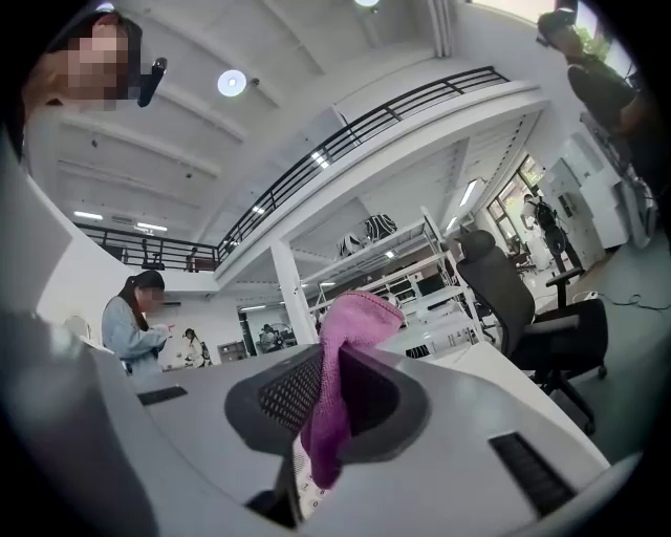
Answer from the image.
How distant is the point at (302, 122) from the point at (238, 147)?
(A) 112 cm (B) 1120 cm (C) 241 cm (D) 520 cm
(C)

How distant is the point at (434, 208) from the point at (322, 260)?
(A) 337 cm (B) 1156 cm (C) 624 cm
(A)

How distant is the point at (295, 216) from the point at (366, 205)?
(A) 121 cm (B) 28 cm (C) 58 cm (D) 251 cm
(A)

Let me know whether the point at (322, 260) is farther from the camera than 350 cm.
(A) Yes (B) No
(A)

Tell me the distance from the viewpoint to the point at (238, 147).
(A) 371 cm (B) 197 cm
(A)

